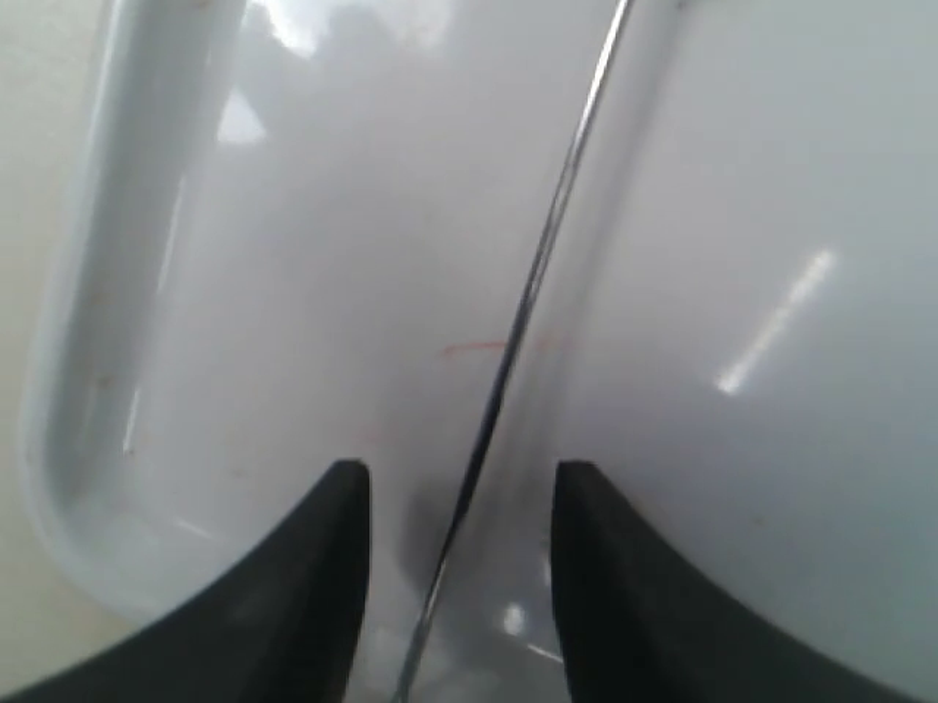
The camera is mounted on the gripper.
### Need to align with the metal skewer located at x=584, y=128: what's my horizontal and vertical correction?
The offset is 0.020 metres to the right and 0.060 metres up.

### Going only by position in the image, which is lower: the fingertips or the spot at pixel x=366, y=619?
In the image, the spot at pixel x=366, y=619 appears lower than the fingertips.

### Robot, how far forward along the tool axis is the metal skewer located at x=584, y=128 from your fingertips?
Looks like 0.020 metres.

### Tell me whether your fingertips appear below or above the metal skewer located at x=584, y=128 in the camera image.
The fingertips appear below the metal skewer located at x=584, y=128 in the camera image.

